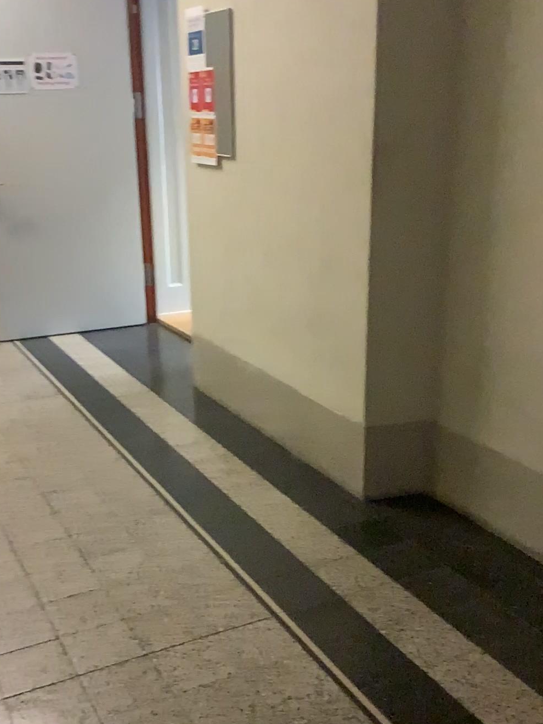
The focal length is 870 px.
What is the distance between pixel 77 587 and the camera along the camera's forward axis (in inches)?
109

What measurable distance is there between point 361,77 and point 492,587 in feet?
5.61

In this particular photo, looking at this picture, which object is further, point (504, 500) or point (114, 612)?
point (504, 500)

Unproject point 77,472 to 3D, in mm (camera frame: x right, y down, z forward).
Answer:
(-817, 464, 3633)

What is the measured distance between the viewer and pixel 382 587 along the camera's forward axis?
2764mm

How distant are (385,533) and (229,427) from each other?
48.2 inches

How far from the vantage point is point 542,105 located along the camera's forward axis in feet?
8.71

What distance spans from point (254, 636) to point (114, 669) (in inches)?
16.3

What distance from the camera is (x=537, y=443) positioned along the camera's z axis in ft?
9.32

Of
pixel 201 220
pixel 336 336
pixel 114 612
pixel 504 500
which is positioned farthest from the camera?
pixel 201 220

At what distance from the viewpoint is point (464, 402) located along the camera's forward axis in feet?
10.4

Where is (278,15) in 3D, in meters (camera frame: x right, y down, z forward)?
(0.03, -1.33, 3.42)

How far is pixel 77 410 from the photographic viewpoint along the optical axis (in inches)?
172

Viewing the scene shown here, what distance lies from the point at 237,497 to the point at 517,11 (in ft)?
6.32

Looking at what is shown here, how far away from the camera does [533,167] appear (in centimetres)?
272

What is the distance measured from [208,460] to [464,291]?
1.33 metres

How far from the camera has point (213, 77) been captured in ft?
13.0

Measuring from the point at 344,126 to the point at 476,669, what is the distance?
184 cm

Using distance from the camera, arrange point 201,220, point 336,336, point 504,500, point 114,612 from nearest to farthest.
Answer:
point 114,612 < point 504,500 < point 336,336 < point 201,220

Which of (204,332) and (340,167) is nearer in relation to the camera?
(340,167)

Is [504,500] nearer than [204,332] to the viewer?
Yes

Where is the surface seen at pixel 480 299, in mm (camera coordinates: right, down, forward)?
(708, -211, 3018)

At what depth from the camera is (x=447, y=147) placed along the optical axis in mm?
3087
